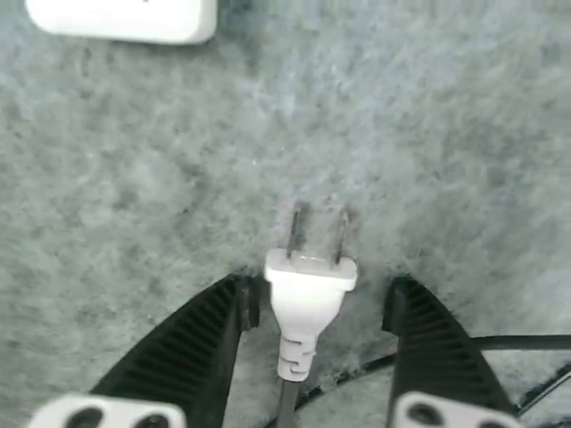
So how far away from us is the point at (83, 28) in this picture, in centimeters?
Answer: 7.2 cm
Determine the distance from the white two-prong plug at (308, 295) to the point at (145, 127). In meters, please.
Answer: 0.059 m
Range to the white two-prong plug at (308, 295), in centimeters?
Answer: 10.7 cm
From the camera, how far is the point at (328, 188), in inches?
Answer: 4.1 in
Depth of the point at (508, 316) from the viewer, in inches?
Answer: 4.8 in
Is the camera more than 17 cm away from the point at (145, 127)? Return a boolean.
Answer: False
